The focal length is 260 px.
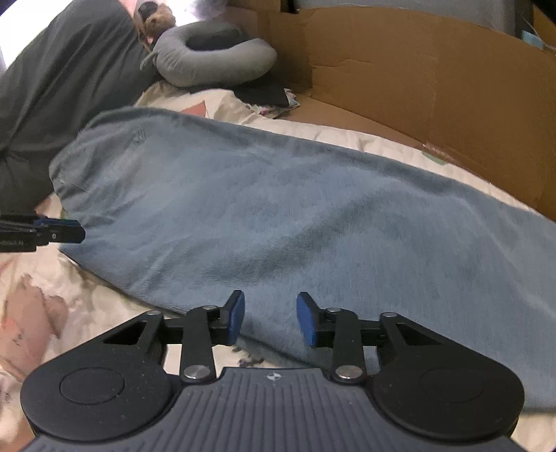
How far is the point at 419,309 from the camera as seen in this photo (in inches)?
6.27

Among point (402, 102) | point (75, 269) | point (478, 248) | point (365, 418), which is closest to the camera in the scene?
point (365, 418)

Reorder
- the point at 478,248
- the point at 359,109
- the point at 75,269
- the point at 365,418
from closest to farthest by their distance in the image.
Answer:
1. the point at 365,418
2. the point at 478,248
3. the point at 75,269
4. the point at 359,109

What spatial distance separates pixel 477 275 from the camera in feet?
0.529

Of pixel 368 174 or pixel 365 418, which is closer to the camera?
pixel 365 418

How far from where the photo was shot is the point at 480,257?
0.170 meters

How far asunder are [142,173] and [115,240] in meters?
0.112

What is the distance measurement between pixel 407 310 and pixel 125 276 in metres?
0.250

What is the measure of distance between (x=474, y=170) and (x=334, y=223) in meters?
0.237

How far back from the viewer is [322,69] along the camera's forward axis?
1.382ft

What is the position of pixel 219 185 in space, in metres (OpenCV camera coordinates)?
(-0.068, -0.062, 0.285)

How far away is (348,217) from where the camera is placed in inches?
8.60

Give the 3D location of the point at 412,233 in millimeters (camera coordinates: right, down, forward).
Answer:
(114, -5, 198)

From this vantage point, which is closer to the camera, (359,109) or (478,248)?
(478,248)

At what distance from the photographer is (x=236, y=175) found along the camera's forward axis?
28.8cm

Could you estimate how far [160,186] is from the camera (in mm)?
303

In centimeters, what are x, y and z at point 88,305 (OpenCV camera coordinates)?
(-20.4, 7.1, 21.3)

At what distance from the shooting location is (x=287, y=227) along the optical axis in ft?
0.745

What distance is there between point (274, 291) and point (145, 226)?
0.177 meters

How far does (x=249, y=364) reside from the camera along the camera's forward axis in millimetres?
159

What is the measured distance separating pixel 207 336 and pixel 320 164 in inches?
9.52

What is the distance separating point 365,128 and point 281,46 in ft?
0.950
